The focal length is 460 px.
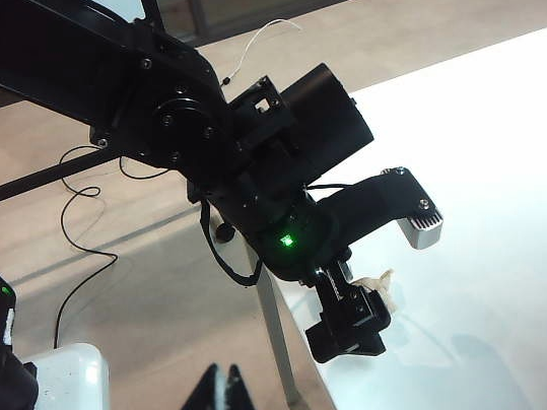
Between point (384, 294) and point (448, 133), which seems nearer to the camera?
point (384, 294)

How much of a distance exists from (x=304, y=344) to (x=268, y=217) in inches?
6.28

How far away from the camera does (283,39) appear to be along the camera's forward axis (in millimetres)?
2566

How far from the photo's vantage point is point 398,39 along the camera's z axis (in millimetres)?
2372

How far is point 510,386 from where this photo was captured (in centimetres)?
36.6

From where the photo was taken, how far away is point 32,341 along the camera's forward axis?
1.359 m

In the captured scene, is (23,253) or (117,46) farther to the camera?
(23,253)

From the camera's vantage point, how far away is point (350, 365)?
1.297 ft

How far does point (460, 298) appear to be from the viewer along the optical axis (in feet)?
1.396

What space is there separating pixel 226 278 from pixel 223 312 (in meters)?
0.117

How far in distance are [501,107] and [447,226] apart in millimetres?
233

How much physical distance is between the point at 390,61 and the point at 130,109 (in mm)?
2186

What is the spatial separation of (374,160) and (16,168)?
6.147ft

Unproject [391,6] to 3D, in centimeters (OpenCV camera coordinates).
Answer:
(68.0, -114.7, 265.7)

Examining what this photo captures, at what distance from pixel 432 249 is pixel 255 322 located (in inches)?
35.55

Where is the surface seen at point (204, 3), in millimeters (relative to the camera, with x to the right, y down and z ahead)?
(-384, -1121, 2532)

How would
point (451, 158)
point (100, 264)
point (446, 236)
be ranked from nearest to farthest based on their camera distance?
point (446, 236) → point (451, 158) → point (100, 264)

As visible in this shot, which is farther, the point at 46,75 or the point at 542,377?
the point at 542,377

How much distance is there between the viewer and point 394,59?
88.01 inches

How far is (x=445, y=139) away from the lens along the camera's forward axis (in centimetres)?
58.6

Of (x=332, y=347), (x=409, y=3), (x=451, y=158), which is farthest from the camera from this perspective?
(x=409, y=3)

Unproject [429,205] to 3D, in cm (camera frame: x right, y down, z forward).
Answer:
(11.0, 0.0, 32.7)

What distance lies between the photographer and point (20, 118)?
2.305 m
